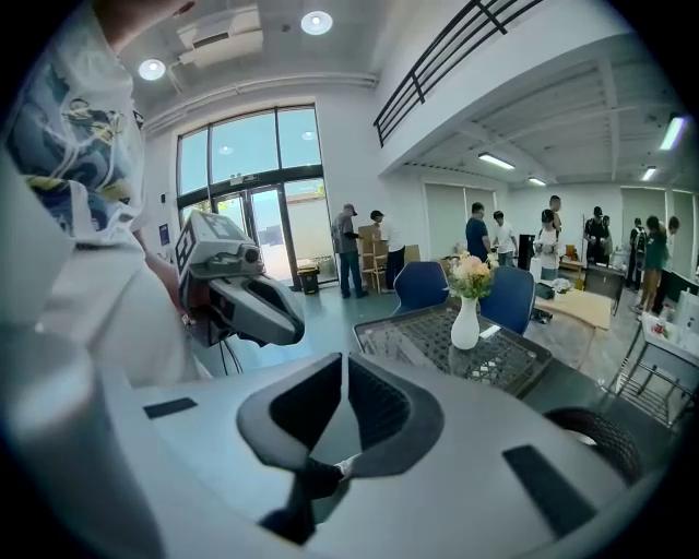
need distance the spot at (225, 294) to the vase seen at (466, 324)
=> 0.67 m.
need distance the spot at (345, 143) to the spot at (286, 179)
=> 1.59 m.
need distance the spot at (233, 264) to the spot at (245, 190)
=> 4.32 m.
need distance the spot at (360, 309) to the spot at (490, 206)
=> 5.26 m.
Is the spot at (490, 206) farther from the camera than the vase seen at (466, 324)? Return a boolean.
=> True
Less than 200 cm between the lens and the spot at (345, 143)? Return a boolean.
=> False
